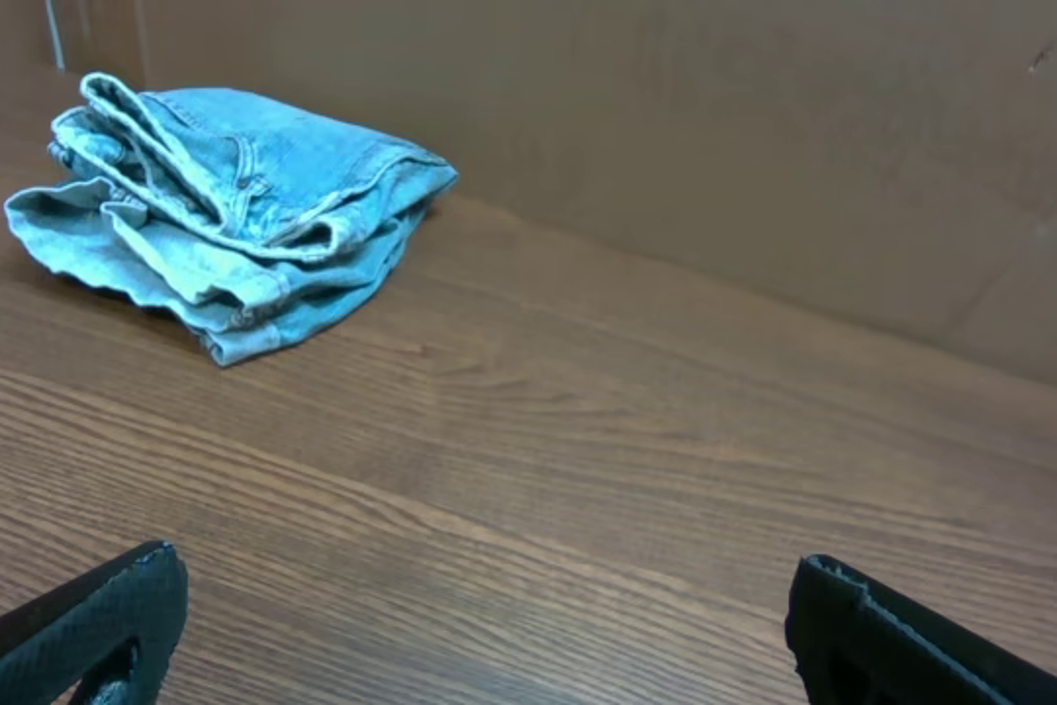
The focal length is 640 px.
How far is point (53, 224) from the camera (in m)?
0.365
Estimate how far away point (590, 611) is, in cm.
28.2
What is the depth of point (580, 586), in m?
0.292
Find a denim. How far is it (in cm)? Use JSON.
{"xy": [161, 212], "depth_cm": 37.4}
